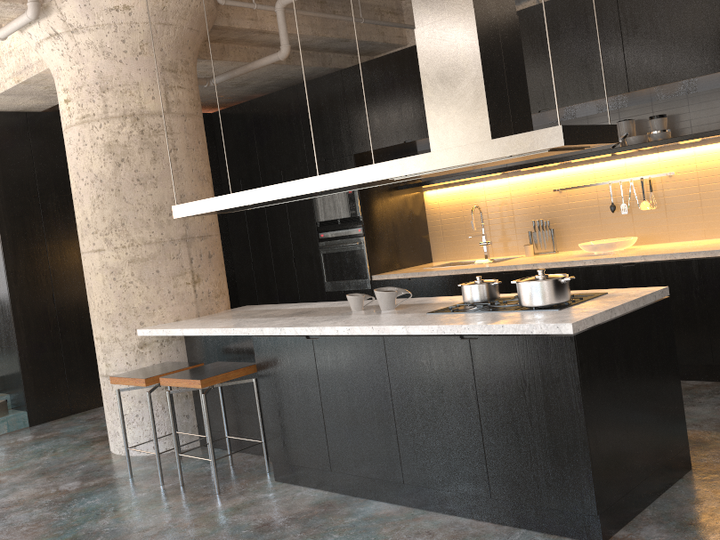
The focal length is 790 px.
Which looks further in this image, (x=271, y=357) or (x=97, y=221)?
(x=97, y=221)

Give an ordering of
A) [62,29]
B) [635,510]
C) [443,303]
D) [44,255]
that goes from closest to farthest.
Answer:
[635,510] → [443,303] → [62,29] → [44,255]

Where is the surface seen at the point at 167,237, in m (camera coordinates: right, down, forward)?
(-1.43, -0.25, 5.89)

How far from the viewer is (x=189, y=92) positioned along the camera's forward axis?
6109 millimetres

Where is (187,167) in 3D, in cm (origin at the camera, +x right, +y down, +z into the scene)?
(-131, -78, 601)

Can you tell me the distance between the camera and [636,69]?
5710 millimetres

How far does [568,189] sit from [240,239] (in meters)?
3.87

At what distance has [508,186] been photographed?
25.6ft

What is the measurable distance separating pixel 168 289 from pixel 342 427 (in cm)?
214

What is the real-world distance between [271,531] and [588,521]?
1595 mm

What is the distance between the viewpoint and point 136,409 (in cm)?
593

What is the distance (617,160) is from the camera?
6976 mm

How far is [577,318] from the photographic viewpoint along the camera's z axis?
3405 millimetres

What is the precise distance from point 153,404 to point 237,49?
3.45 metres

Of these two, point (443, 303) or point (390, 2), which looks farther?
point (390, 2)

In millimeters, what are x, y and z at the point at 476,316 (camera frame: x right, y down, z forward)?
(578, 229, 3908)

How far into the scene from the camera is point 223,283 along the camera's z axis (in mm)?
6317

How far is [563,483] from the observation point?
3.43 meters

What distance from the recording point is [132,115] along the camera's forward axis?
19.0 feet

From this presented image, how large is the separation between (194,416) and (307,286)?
9.26 ft

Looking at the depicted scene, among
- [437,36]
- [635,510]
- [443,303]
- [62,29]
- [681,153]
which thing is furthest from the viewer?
[681,153]

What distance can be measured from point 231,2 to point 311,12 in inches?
34.5

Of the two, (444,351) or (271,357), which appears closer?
(444,351)
